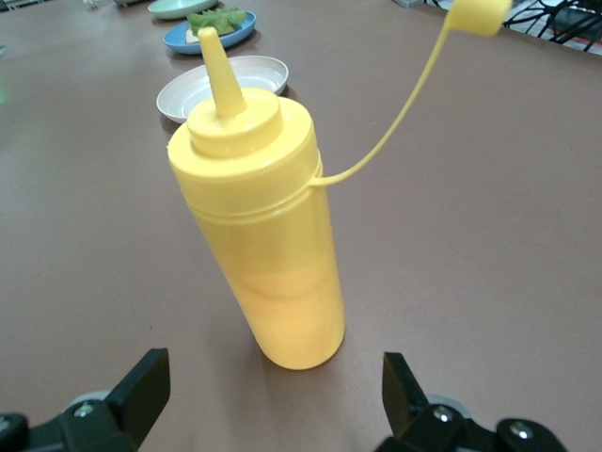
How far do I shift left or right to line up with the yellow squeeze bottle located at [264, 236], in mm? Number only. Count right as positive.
-5
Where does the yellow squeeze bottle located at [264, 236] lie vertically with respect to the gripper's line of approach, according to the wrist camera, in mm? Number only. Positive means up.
58
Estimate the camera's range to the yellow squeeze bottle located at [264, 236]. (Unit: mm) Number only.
147
